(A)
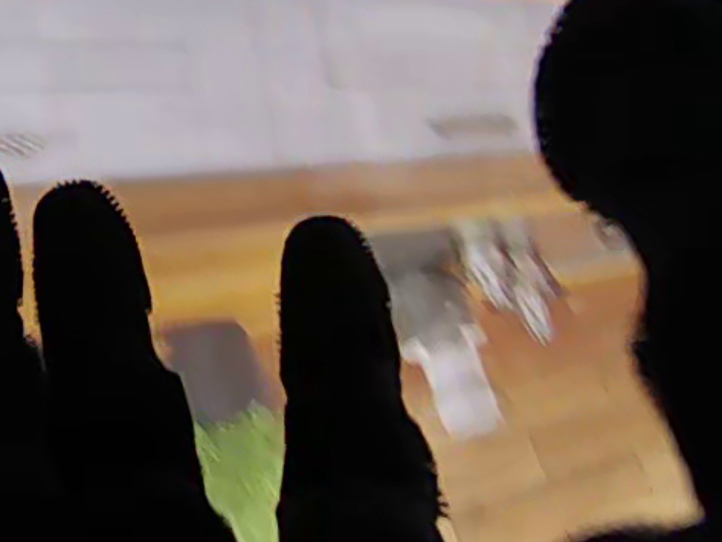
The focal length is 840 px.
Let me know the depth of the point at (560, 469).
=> 0.545 meters
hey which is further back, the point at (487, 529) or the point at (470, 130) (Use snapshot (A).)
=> The point at (470, 130)
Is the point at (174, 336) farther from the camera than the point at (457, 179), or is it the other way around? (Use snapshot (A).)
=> The point at (457, 179)
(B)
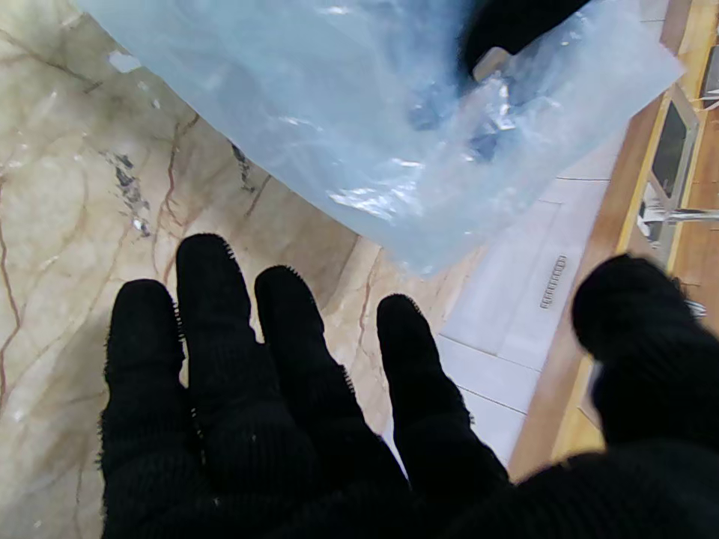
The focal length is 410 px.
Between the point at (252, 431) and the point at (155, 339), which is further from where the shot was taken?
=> The point at (155, 339)
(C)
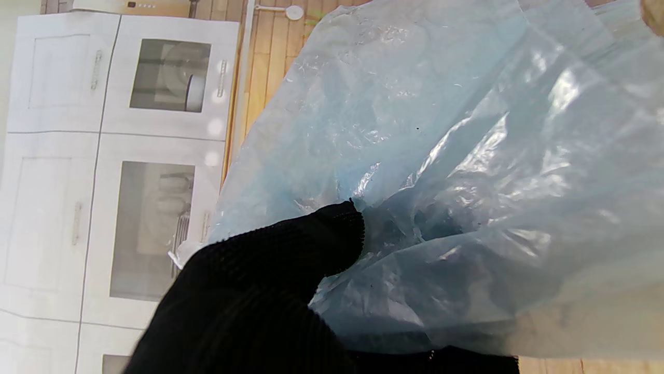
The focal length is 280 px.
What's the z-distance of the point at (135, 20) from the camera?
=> 0.492 meters
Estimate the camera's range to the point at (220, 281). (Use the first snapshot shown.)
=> 0.446 meters
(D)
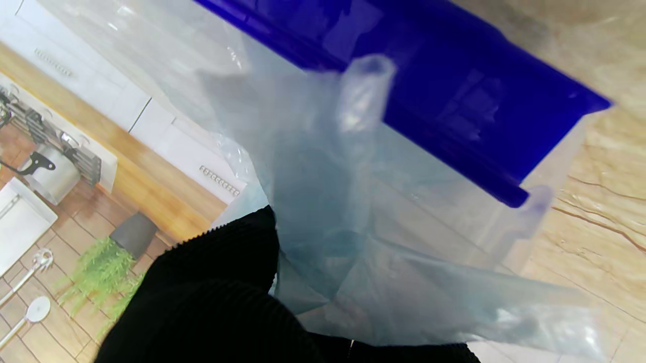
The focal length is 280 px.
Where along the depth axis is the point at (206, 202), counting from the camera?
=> 0.393 meters
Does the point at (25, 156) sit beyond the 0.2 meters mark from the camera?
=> Yes
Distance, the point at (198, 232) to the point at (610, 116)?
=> 0.398 meters
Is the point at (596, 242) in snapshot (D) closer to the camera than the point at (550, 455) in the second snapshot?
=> Yes
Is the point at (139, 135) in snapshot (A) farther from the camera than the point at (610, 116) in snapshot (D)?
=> Yes
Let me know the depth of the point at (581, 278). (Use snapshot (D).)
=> 0.175 meters
